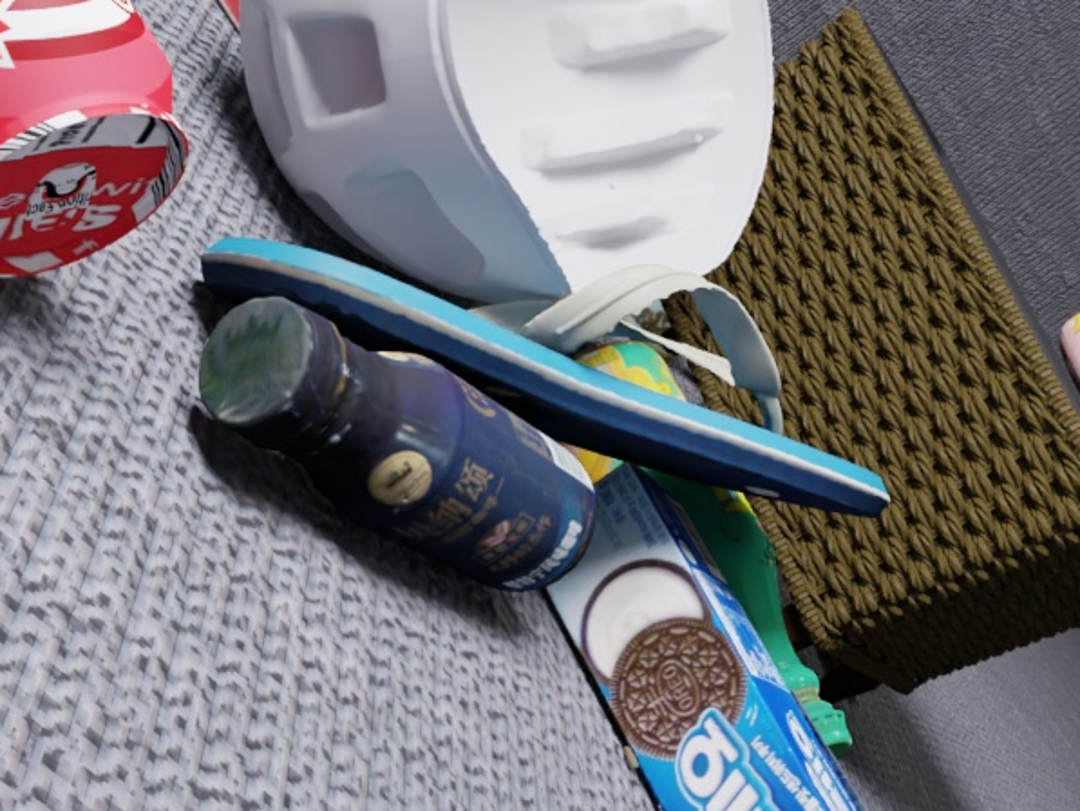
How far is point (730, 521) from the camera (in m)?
0.695
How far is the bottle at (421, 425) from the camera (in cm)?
52.5
